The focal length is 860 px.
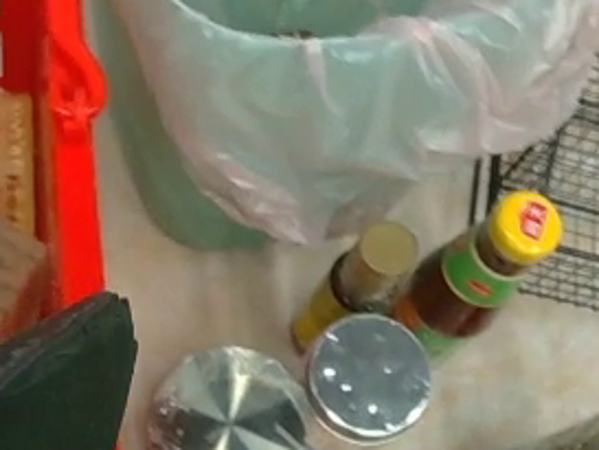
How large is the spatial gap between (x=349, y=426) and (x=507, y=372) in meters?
0.215

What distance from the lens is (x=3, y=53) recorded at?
0.474 meters

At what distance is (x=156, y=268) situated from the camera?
0.546 meters

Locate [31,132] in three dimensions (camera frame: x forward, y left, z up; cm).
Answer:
(47.9, 14.5, 5.1)

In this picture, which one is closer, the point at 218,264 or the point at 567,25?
the point at 567,25

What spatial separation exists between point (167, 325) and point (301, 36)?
0.199m

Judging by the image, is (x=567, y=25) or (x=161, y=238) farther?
(x=161, y=238)

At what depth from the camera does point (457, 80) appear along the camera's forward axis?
1.103 ft

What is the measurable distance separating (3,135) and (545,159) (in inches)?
14.69

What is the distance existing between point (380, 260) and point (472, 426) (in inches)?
7.41

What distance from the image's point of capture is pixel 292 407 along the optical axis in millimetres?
372

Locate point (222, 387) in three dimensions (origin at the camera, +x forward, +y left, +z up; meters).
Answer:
(0.366, 0.032, -0.068)

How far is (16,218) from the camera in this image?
0.462m

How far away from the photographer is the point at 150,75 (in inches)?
14.12

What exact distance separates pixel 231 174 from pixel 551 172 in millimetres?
326

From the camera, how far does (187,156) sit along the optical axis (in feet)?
1.280

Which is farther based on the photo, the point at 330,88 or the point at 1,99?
the point at 1,99

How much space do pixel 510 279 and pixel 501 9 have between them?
13.8 cm

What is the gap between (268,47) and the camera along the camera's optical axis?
1.031 feet

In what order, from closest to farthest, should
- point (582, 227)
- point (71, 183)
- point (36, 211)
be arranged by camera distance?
point (71, 183)
point (36, 211)
point (582, 227)

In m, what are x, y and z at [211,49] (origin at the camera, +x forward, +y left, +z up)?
(0.316, 0.032, 0.064)

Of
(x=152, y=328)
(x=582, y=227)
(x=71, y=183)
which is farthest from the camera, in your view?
(x=582, y=227)

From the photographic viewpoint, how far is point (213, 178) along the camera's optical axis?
0.394m
